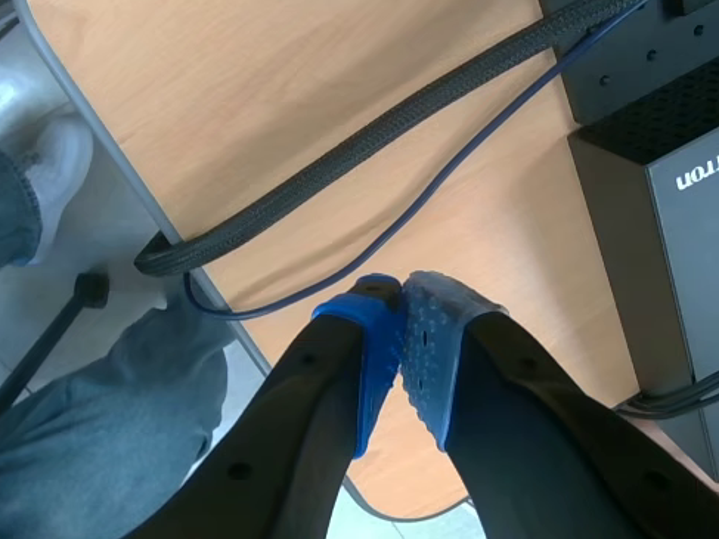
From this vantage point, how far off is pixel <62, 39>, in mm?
279 millimetres

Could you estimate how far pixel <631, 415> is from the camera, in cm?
43.8 centimetres

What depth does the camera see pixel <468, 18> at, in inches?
12.3 inches

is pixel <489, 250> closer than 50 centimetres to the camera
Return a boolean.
True

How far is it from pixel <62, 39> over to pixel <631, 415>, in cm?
44.4 centimetres

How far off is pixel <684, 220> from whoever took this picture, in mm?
300 millimetres

